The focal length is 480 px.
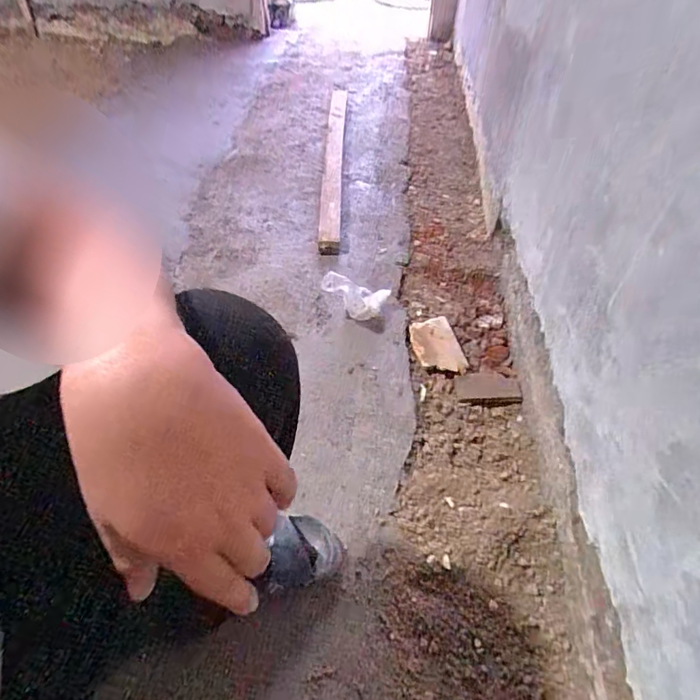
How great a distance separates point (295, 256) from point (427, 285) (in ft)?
1.169

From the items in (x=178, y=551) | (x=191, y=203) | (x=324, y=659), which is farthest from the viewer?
(x=191, y=203)

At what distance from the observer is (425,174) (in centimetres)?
152.3

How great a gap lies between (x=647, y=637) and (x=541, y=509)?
306 millimetres

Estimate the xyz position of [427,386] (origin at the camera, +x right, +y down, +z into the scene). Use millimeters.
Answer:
(162, 77, 1016)

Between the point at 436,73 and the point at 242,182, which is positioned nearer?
the point at 242,182

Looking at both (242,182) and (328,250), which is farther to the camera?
(242,182)

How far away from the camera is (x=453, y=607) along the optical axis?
0.729 m

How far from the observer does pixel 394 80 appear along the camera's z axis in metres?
1.977

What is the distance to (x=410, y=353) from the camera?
1.059 meters

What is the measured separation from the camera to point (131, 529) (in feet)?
0.832

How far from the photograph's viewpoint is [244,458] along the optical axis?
27.4 centimetres

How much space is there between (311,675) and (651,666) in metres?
0.417

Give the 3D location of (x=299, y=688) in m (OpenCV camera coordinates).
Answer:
(-0.068, 0.457, 0.653)

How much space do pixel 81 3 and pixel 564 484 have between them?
102.95 inches

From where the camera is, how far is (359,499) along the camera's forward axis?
2.731ft

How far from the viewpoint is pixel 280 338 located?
439mm

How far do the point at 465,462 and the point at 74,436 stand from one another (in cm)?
77.5

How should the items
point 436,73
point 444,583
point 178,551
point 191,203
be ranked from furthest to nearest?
point 436,73 > point 191,203 > point 444,583 > point 178,551

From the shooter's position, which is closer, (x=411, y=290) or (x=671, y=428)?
(x=671, y=428)

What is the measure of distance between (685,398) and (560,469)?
0.339 meters

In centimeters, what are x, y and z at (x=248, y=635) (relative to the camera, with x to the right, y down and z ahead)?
(-14.0, 39.7, 67.2)

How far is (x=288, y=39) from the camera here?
87.16 inches
